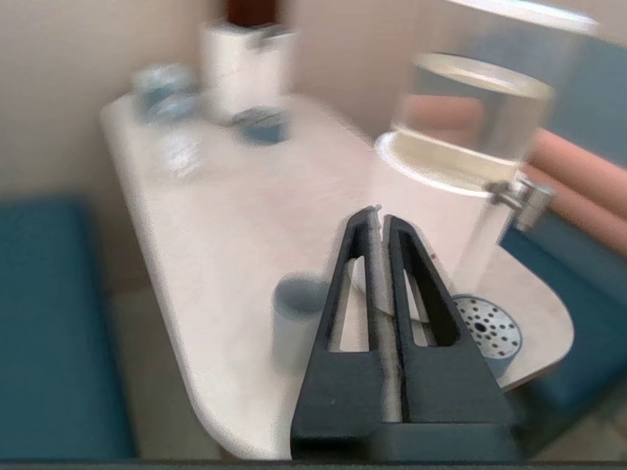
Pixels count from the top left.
- Okay, the spot at column 599, row 305 versus the spot at column 243, row 215: which one's closer to the camera?
- The spot at column 243, row 215
- In terms of depth, which comes first from the camera: the spot at column 193, row 451 or the spot at column 549, row 74?
- The spot at column 549, row 74
- Estimate the distance from the camera to the spot at column 309, row 26.
- 1.45 m
